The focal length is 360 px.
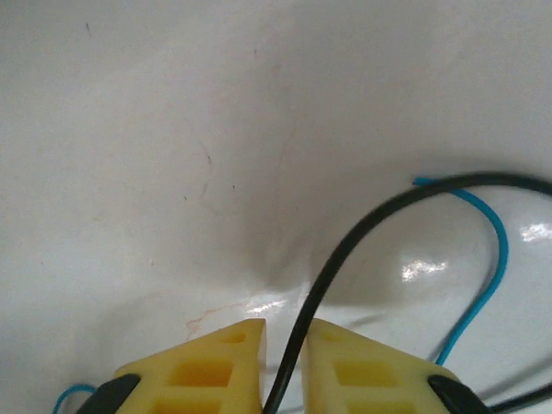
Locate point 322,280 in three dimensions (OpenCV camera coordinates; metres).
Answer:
(0.012, 0.019, 0.092)

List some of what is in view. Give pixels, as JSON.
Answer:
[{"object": "black cable", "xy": [341, 247]}, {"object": "blue cable", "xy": [504, 253]}]

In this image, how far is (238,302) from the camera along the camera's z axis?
106mm

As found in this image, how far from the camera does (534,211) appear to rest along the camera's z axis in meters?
0.079

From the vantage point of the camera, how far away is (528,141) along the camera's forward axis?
74mm

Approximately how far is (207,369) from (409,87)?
0.071m

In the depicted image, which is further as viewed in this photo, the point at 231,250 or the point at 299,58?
the point at 231,250

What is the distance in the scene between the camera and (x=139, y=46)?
81mm

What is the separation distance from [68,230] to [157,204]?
32mm

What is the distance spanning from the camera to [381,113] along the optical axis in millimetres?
77

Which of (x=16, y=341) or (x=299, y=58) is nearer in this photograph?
(x=299, y=58)

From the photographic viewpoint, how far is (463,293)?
0.091 m

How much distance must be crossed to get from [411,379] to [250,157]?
0.057 meters

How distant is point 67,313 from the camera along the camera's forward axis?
0.122 meters

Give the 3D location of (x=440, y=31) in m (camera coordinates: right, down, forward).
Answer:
(0.032, -0.034, 0.069)

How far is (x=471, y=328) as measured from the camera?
9.5 cm

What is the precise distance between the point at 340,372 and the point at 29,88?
100mm

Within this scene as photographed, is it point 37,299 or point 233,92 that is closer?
point 233,92
